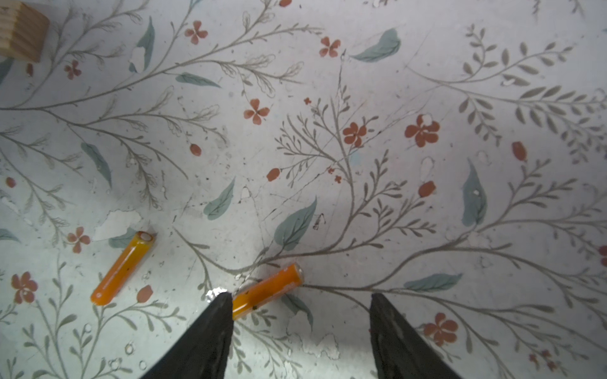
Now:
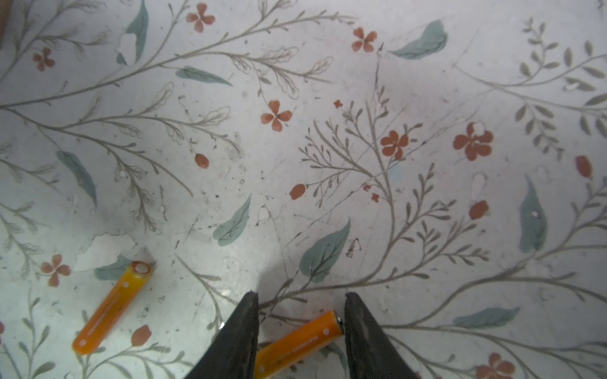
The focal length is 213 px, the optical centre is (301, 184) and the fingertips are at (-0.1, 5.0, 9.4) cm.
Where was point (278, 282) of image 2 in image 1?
[256, 250]
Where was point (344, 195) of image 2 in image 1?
[311, 177]
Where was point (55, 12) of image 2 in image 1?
[82, 32]
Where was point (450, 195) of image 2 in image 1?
[401, 176]
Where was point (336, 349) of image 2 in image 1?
[304, 308]
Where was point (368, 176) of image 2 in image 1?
[332, 161]
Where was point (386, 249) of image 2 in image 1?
[347, 223]
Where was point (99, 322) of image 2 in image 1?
[112, 279]
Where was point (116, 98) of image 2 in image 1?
[128, 99]
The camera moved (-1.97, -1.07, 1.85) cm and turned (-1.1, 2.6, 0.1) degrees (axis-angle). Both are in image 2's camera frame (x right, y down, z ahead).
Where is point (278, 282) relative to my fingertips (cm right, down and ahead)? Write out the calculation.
In image 1: (256, 250)
Lens distortion: small
With the camera's turn undone = (256, 250) rotated by (1.1, -2.6, -0.1) degrees = (246, 246)
Disparity in y = 246 - 282 = -36 px
Pixels from centre = 246 - 184 = 62 px
Depth = (focal length * move down - pixels from centre * move ahead) / disparity = (213 * (-1.07) - 62 * 1.85) / (-36) = (-227.91 - 114.7) / (-36) = -342.61 / (-36) = 9.5 cm
Right of the camera ≈ -1.0 cm
Down from the camera ≈ 4.1 cm
Offset = (right, down, depth) - fingertips = (-1.0, 4.1, 9.5) - (-0.1, 5.0, 9.4) = (-0.9, -0.9, 0.1) cm
Between the fingers? maybe
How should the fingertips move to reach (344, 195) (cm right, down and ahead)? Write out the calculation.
In image 1: (311, 177)
Lens distortion: small
With the camera's turn undone = (311, 177) rotated by (1.1, -2.6, -0.1) degrees = (301, 173)
Disparity in x = 301 - 344 = -43 px
Pixels from centre = 301 - 301 = 0 px
Depth = (focal length * move right - pixels from centre * move ahead) / disparity = (213 * (-1.97) - 0 * 1.85) / (-43) = (-419.61 - 0) / (-43) = -419.61 / (-43) = 9.8 cm
Right of the camera = (x - centre x) * depth / focal length = (344 - 301) * 9.8 / 213 = 2.0 cm
Down from the camera = (y - centre y) * depth / focal length = (195 - 184) * 9.8 / 213 = 0.5 cm
Offset = (right, down, depth) - fingertips = (2.0, 0.5, 9.8) - (-0.1, 5.0, 9.4) = (2.1, -4.5, 0.4) cm
Between the fingers? no
